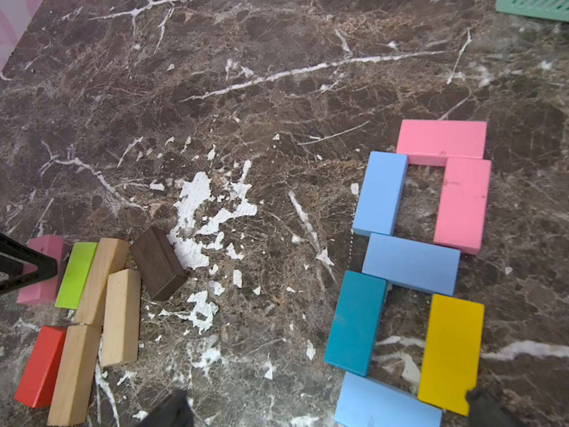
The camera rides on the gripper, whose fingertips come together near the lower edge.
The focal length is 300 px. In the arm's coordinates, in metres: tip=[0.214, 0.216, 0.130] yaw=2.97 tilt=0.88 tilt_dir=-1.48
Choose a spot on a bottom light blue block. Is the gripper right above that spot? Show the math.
Bottom light blue block: at (388, 425)
Going straight down, the gripper lands at: (378, 386)
Error right in the picture ≈ 0.005 m
Error up in the picture ≈ -0.021 m
Picture right, in the arm's axes = (cos(yaw), sin(yaw)) = (cos(2.97), sin(2.97)) = (-0.985, 0.171)
Picture up, in the arm's axes = (-sin(yaw), cos(yaw)) = (-0.171, -0.985)
Move = error right * picture right + error up * picture up = 0.005 * (-0.985, 0.171) + (-0.021) * (-0.171, -0.985) = (-0.001, 0.022) m
New position = tip + move = (0.214, 0.216) + (-0.001, 0.022) = (0.213, 0.238) m
Length of the move = sqrt((-0.001)^2 + 0.022^2) = 0.022 m
Lined up (within 0.02 m)? 0.022 >= 0.02, so no
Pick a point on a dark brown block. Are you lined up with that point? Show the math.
Dark brown block: at (158, 265)
Going straight down, the gripper lands at: (378, 386)
Error right in the picture ≈ -0.186 m
Error up in the picture ≈ 0.084 m
Picture right, in the arm's axes = (cos(yaw), sin(yaw)) = (cos(2.97), sin(2.97)) = (-0.985, 0.171)
Picture up, in the arm's axes = (-sin(yaw), cos(yaw)) = (-0.171, -0.985)
Move = error right * picture right + error up * picture up = -0.186 * (-0.985, 0.171) + 0.084 * (-0.171, -0.985) = (0.169, -0.115) m
New position = tip + move = (0.214, 0.216) + (0.169, -0.115) = (0.383, 0.101) m
Length of the move = sqrt(0.169^2 + (-0.115)^2) = 0.204 m
Lined up (within 0.02 m)? 0.204 >= 0.02, so no
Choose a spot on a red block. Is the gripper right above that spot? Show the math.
Red block: at (41, 366)
Going straight down, the gripper lands at: (378, 386)
Error right in the picture ≈ -0.300 m
Error up in the picture ≈ 0.006 m
Picture right, in the arm's axes = (cos(yaw), sin(yaw)) = (cos(2.97), sin(2.97)) = (-0.985, 0.171)
Picture up, in the arm's axes = (-sin(yaw), cos(yaw)) = (-0.171, -0.985)
Move = error right * picture right + error up * picture up = -0.300 * (-0.985, 0.171) + 0.006 * (-0.171, -0.985) = (0.294, -0.057) m
New position = tip + move = (0.214, 0.216) + (0.294, -0.057) = (0.508, 0.159) m
Length of the move = sqrt(0.294^2 + (-0.057)^2) = 0.299 m
Lined up (within 0.02 m)? 0.299 >= 0.02, so no
